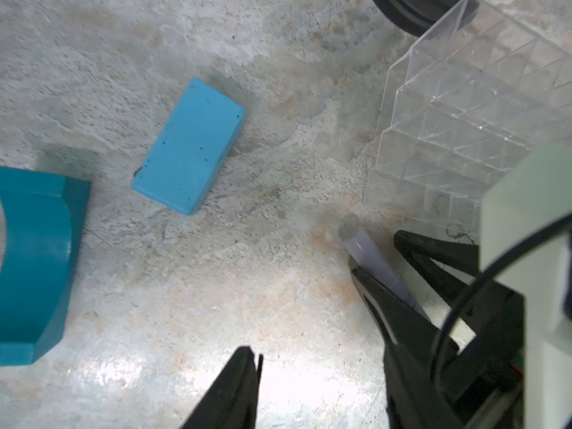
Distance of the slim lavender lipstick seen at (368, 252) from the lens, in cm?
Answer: 18.8 centimeters
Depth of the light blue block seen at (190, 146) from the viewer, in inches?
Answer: 5.3 inches
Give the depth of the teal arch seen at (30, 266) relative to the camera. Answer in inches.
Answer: 5.2 inches
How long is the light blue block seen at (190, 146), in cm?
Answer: 5.7 centimeters
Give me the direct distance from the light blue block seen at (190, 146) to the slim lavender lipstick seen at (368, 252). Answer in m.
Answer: 0.121 meters
